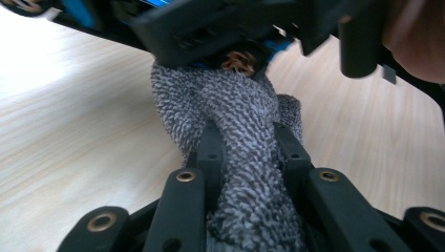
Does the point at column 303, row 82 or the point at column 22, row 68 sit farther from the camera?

point at column 303, row 82

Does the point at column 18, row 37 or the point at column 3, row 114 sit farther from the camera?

point at column 18, row 37

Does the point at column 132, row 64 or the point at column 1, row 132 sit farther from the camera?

point at column 132, row 64

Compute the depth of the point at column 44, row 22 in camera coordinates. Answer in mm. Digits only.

192

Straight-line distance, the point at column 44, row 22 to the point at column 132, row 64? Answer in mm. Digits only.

82

